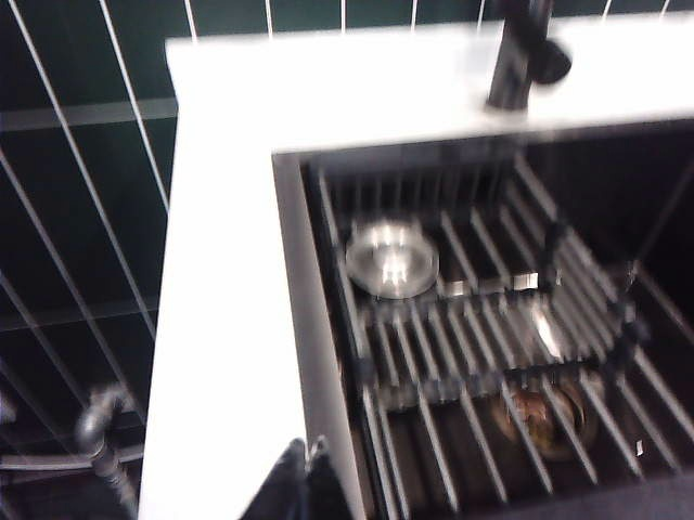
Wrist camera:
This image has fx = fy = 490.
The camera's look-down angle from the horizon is 44 deg.
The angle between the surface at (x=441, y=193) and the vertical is 4 deg.
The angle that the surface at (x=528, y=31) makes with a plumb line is 4 deg.
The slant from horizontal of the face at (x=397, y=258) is 10 deg.
